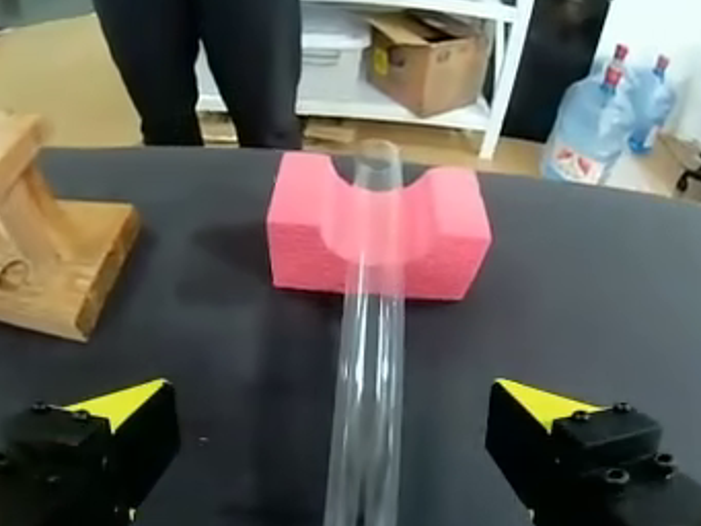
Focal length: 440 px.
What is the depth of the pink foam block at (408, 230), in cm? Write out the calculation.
True size ≈ 8.0 cm
Edge pixels: (268, 218), (489, 237)
Apparent size = √((489 − 268)² + (237 − 218)²) = 222 px
Distance from the camera = focal length × true size ÷ apparent size = 440 × 8.0 ÷ 222 = 15.9 cm
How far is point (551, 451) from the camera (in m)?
0.07
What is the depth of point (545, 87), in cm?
145.9
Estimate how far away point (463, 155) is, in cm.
153.9
